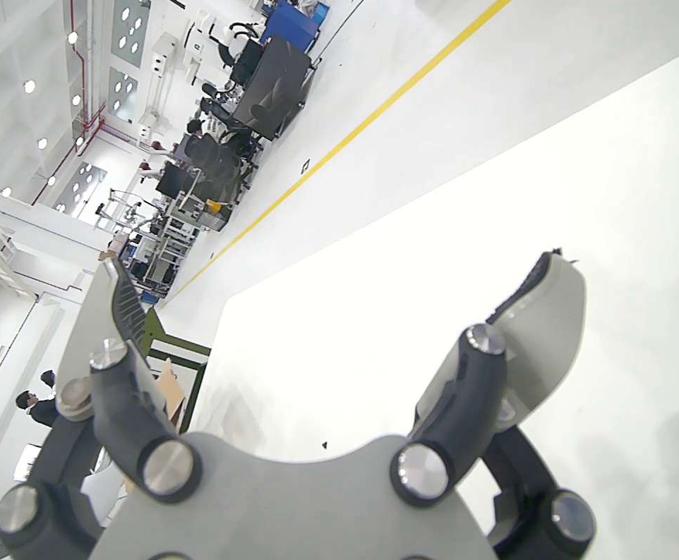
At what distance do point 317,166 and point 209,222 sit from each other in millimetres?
2188

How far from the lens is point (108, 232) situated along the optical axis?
5.254m

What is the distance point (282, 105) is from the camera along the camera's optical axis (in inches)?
119.60

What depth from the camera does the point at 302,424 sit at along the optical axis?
464 mm

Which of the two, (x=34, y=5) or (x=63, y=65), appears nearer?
(x=34, y=5)

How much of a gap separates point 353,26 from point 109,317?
397.8 cm

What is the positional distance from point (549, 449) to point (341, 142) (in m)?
2.449

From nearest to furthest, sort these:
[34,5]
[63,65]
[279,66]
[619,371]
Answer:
[619,371] → [279,66] → [34,5] → [63,65]

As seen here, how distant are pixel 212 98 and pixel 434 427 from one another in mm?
3931

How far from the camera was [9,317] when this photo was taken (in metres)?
5.531

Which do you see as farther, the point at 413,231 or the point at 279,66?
the point at 279,66

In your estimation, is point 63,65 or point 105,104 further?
point 105,104

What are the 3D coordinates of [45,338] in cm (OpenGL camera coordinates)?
(-527.3, -110.3, -558.0)

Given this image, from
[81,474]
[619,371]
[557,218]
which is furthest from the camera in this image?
[557,218]

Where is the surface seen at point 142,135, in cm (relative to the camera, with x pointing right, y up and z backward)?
(-370.2, 268.7, -564.1)

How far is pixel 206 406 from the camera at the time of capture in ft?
2.668

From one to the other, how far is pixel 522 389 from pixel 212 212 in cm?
434.9

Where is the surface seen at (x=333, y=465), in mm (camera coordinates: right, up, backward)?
(-1, -32, -62)

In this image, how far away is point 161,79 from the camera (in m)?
5.176

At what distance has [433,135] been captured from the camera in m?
1.508

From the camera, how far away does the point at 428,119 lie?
1598 mm

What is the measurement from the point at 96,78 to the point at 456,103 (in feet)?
24.040

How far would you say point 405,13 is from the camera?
2.328 m
